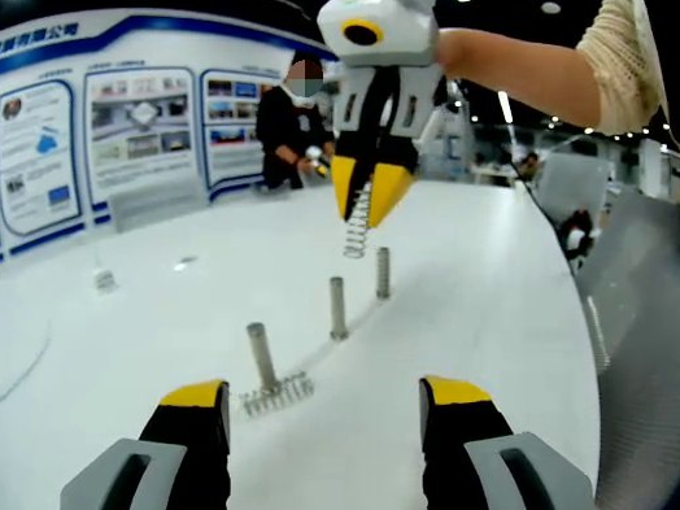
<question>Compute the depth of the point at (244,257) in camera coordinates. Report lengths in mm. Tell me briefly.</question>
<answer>From where the picture was taken, the point at (244,257) is about 457 millimetres away.</answer>
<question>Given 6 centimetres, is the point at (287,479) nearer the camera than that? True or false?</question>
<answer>false</answer>
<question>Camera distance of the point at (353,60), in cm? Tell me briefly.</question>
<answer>The point at (353,60) lies at roughly 17.5 centimetres from the camera.</answer>
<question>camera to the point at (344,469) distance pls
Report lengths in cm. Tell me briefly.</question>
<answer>From the viewpoint of this photo, the point at (344,469) is 12.1 centimetres away.</answer>
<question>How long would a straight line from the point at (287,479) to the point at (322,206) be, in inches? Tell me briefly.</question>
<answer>The estimated distance from the point at (322,206) to the point at (287,479) is 31.7 inches.</answer>
